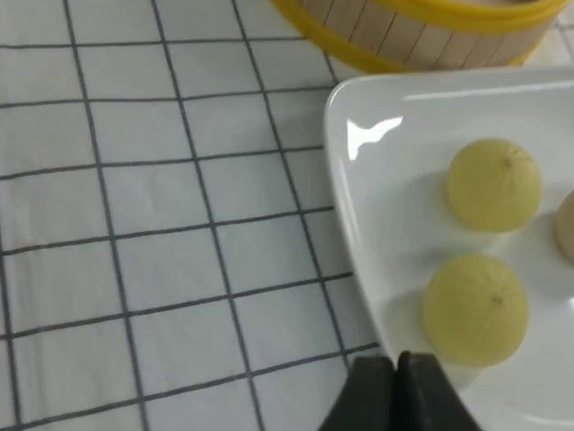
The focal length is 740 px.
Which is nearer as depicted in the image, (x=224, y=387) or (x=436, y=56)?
(x=224, y=387)

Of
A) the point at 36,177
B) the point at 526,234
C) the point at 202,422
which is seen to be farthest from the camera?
the point at 526,234

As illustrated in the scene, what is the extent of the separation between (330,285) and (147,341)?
95mm

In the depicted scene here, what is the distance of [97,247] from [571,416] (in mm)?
250

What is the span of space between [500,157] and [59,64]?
0.24m

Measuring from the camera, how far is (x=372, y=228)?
393mm

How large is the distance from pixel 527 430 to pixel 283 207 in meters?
0.17

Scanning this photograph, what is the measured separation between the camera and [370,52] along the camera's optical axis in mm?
445

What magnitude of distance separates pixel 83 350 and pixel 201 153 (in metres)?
0.12

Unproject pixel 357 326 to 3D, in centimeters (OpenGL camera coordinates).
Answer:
(3.5, -5.6, -37.1)

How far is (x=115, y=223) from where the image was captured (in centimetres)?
37.0

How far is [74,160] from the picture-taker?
383 mm

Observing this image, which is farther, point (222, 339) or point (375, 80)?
point (375, 80)

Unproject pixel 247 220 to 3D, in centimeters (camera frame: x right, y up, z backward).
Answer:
(-2.0, -0.3, -38.8)

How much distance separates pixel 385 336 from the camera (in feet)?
1.16

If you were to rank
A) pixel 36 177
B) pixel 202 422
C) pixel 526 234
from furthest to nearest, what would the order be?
pixel 526 234, pixel 36 177, pixel 202 422

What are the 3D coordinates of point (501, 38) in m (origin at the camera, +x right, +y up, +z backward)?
(0.130, 0.108, -0.440)

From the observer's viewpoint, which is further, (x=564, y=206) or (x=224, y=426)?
(x=564, y=206)

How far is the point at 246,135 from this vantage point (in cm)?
41.5

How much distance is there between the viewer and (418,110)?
438 millimetres

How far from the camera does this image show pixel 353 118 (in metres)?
0.42

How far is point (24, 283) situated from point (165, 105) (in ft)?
0.41

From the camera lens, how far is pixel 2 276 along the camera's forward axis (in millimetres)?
344
